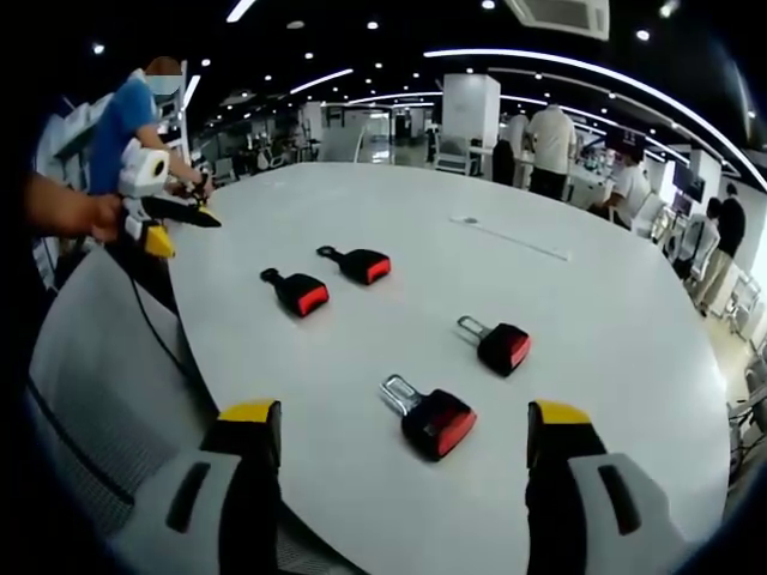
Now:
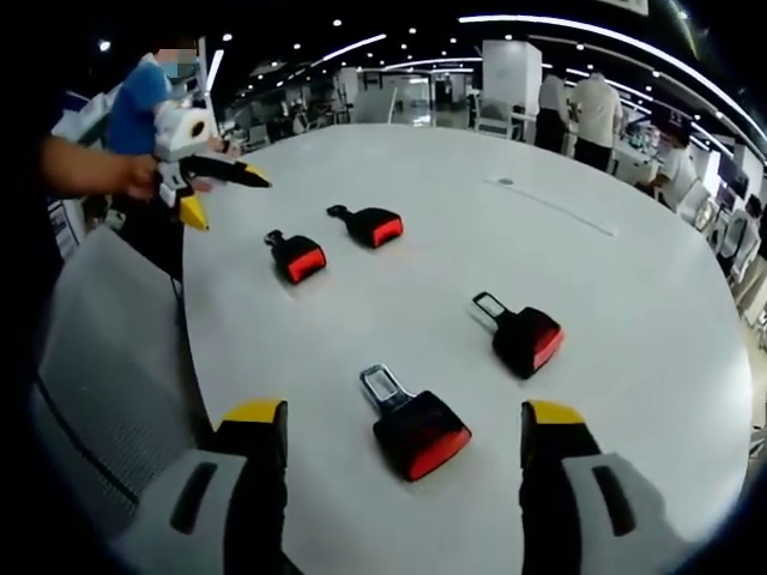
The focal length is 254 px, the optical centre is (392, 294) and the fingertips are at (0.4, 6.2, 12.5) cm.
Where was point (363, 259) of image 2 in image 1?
[359, 294]
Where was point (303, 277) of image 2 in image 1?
[310, 311]
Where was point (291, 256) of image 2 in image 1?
[298, 293]
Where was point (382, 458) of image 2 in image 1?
[408, 444]
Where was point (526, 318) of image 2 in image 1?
[501, 331]
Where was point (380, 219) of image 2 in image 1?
[371, 260]
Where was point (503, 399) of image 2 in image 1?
[492, 392]
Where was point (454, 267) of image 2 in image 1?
[437, 297]
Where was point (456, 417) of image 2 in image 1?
[463, 403]
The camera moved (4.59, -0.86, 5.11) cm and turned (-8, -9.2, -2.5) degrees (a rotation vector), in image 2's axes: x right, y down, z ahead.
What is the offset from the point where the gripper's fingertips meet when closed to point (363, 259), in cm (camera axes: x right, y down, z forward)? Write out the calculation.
In image 1: (359, 294)
Lens distortion: small
With the camera's turn undone = (359, 294) rotated by (8, 9.2, 2.5) degrees = (401, 258)
Shift in x = 401 - 363 = 38 px
Pixels from centre = 401 - 392 = 9 px
Depth = (focal length * move right - pixels from centre * move ahead) / shift = (254 * 4.59 - 9 * 5.11) / 38 = (1165.86 - 45.99) / 38 = 1119.87 / 38 = 29.5 cm
Right of the camera = (x - centre x) * depth / focal length = (363 - 392) * 29.5 / 254 = -3.4 cm
Down from the camera = (y - centre y) * depth / focal length = (259 - 294) * 29.5 / 254 = -4.1 cm
From the fingertips = (right, down, depth) - fingertips = (-3.4, -4.1, 29.5) - (0.4, 6.2, 12.5) = (-3.8, -10.3, 17.0) cm
Between the fingers? no
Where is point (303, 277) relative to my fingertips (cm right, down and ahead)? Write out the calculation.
In image 1: (310, 311)
Lens distortion: small
With the camera's turn undone = (310, 311) rotated by (8, 9.2, 2.5) degrees = (353, 273)
Shift in x = 353 - 303 = 50 px
Pixels from centre = 353 - 392 = -39 px
Depth = (focal length * move right - pixels from centre * move ahead) / shift = (254 * 4.59 - (-39) * 5.11) / 50 = (1165.86 - (-199.29)) / 50 = 1365.15 / 50 = 27.3 cm
Right of the camera ≈ -10.1 cm
Down from the camera ≈ -1.9 cm
From the fingertips = (right, down, depth) - fingertips = (-10.1, -1.9, 27.3) - (0.4, 6.2, 12.5) = (-10.5, -8.1, 14.8) cm
Between the fingers? no
